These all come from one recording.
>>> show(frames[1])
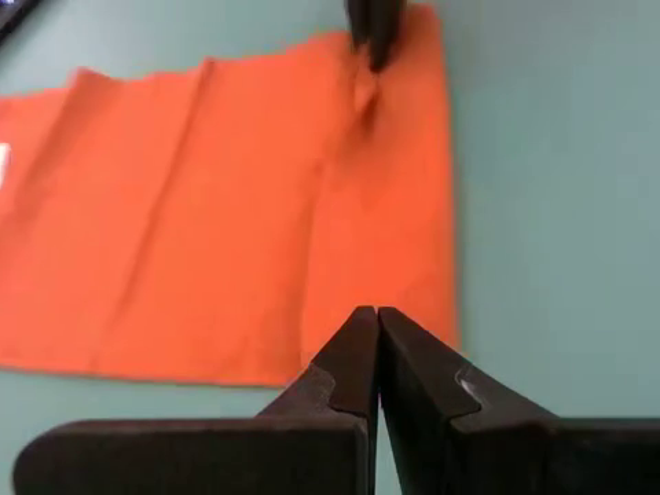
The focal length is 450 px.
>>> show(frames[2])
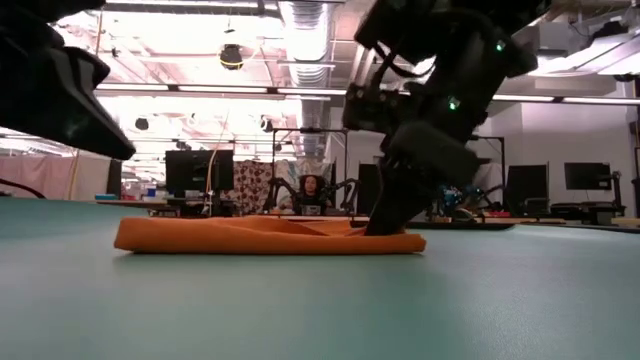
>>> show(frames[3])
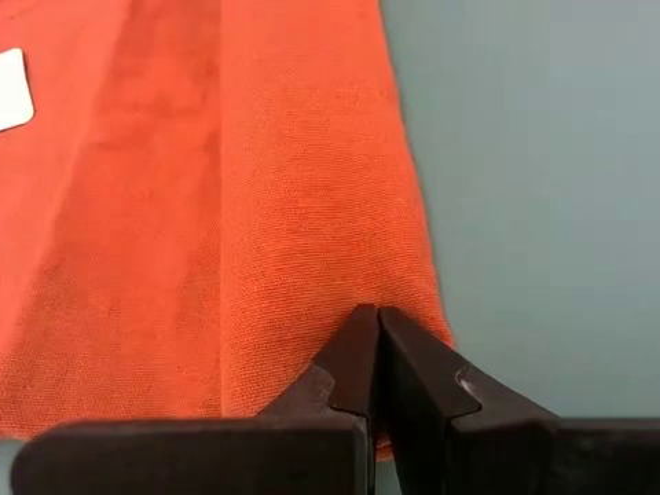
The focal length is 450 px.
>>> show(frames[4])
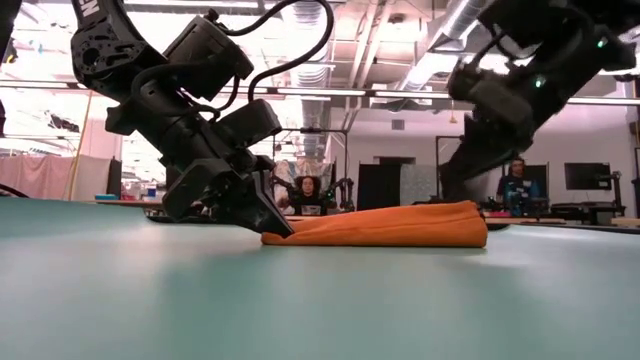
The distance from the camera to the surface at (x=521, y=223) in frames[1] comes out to 0.21 meters.
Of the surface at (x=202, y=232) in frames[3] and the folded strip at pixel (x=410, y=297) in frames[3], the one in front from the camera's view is the folded strip at pixel (x=410, y=297) in frames[3].
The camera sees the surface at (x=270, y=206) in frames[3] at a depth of 0.12 meters.
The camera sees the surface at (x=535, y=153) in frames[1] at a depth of 0.23 meters.
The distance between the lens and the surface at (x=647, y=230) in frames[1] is 0.19 meters.
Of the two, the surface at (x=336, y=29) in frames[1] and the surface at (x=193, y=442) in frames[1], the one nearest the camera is the surface at (x=193, y=442) in frames[1].
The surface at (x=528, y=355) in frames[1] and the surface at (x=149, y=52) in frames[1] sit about 0.39 meters from each other.
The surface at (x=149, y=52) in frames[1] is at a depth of 0.39 meters.
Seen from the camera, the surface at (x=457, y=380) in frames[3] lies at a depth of 0.07 meters.
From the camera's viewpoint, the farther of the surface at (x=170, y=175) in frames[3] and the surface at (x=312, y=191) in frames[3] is the surface at (x=170, y=175) in frames[3].
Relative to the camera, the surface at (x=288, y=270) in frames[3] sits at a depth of 0.11 meters.
